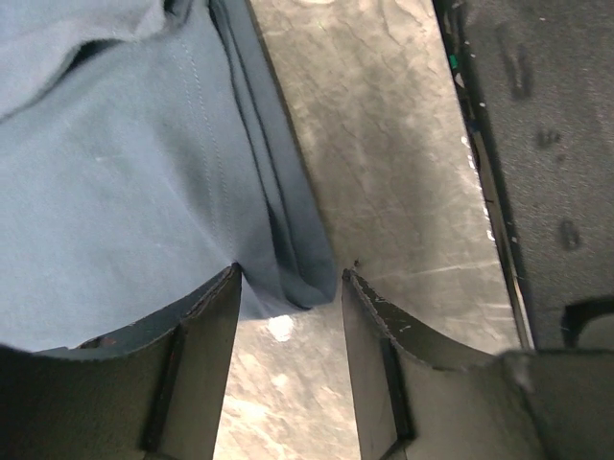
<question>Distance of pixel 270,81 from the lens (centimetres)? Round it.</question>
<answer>14 cm</answer>
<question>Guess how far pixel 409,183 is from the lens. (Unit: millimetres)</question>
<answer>136 mm</answer>
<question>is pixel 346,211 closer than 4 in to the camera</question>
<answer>no</answer>
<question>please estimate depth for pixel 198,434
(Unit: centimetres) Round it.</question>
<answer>10 cm</answer>
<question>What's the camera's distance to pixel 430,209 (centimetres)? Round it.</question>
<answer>14 cm</answer>
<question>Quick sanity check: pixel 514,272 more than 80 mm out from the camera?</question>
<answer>yes</answer>
